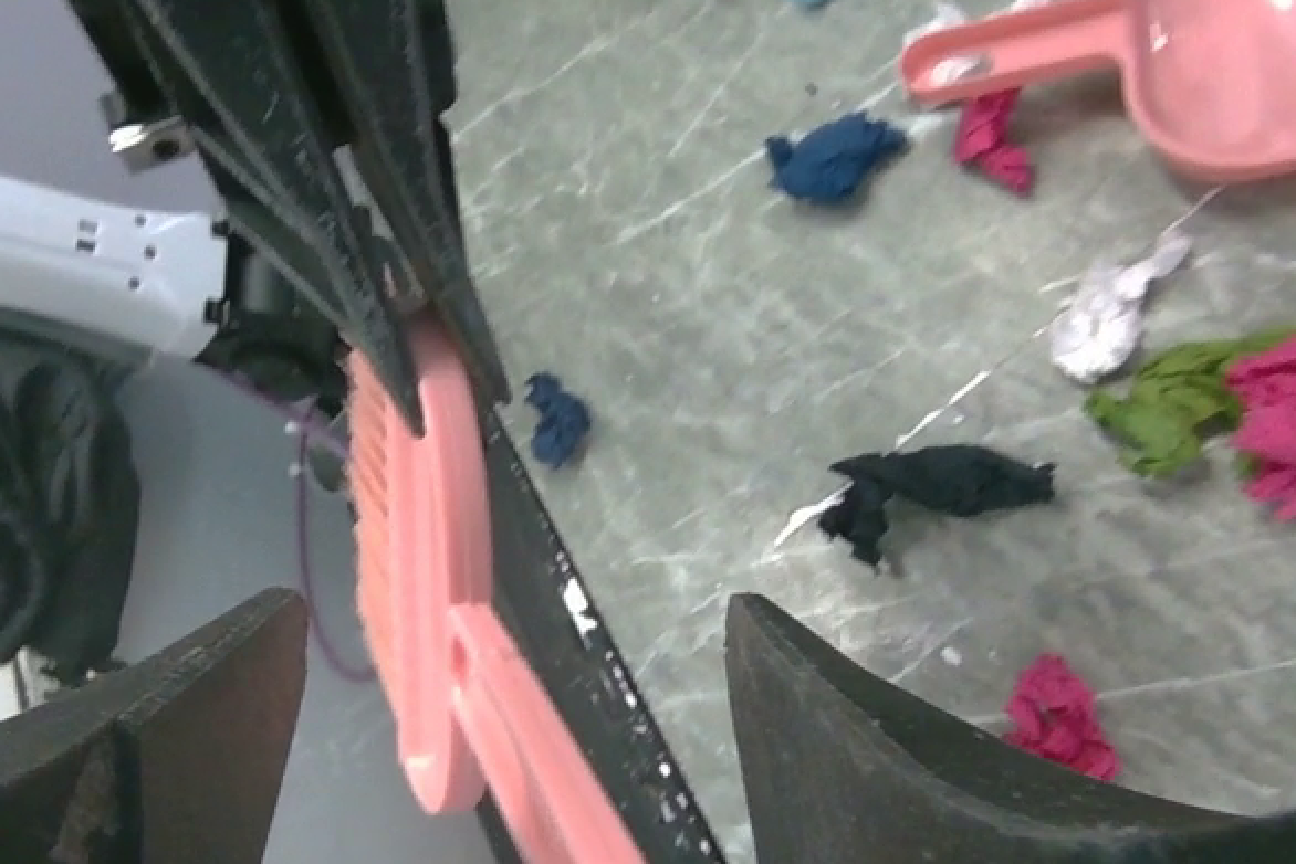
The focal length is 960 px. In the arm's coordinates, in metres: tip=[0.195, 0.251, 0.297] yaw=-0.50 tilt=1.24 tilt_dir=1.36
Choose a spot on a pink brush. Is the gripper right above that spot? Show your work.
Pink brush: at (487, 736)
Spot straight below the gripper: (1004, 689)
Offset right in the picture ≈ -0.015 m
Offset up in the picture ≈ -0.019 m
Picture right, in the arm's axes = (cos(yaw), sin(yaw)) = (cos(-0.50), sin(-0.50)) = (0.878, -0.479)
Picture up, in the arm's axes = (-sin(yaw), cos(yaw)) = (0.479, 0.878)
Move = offset right × picture right + offset up × picture up = -0.015 × (0.878, -0.479) + (-0.019) × (0.479, 0.878) = (-0.022, -0.009) m
New position = tip + move = (0.195, 0.251) + (-0.022, -0.009) = (0.173, 0.242) m
Distance to move = √((-0.022)² + (-0.009)²) = 0.024 m
Lined up (within 0.02 m)? 0.024 ≥ 0.02, so no
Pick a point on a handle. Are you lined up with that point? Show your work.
Handle: at (1056, 40)
Spot straight below the gripper: (1004, 689)
Offset right in the picture ≈ 0.053 m
Offset up in the picture ≈ 0.242 m
Picture right, in the arm's axes = (cos(yaw), sin(yaw)) = (cos(-0.50), sin(-0.50)) = (0.878, -0.479)
Picture up, in the arm's axes = (-sin(yaw), cos(yaw)) = (0.479, 0.878)
Move = offset right × picture right + offset up × picture up = 0.053 × (0.878, -0.479) + 0.242 × (0.479, 0.878) = (0.162, 0.187) m
New position = tip + move = (0.195, 0.251) + (0.162, 0.187) = (0.357, 0.438) m
Distance to move = √(0.162² + 0.187²) = 0.247 m
Lined up (within 0.02 m)? 0.247 ≥ 0.02, so no
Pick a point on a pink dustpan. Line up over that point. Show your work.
Pink dustpan: at (1290, 67)
Spot straight below the gripper: (1004, 689)
Offset right in the picture ≈ 0.118 m
Offset up in the picture ≈ 0.215 m
Picture right, in the arm's axes = (cos(yaw), sin(yaw)) = (cos(-0.50), sin(-0.50)) = (0.878, -0.479)
Picture up, in the arm's axes = (-sin(yaw), cos(yaw)) = (0.479, 0.878)
Move = offset right × picture right + offset up × picture up = 0.118 × (0.878, -0.479) + 0.215 × (0.479, 0.878) = (0.207, 0.132) m
New position = tip + move = (0.195, 0.251) + (0.207, 0.132) = (0.402, 0.383) m
Distance to move = √(0.207² + 0.132²) = 0.246 m
Lined up already (within 0.02 m)? 0.246 ≥ 0.02, so no
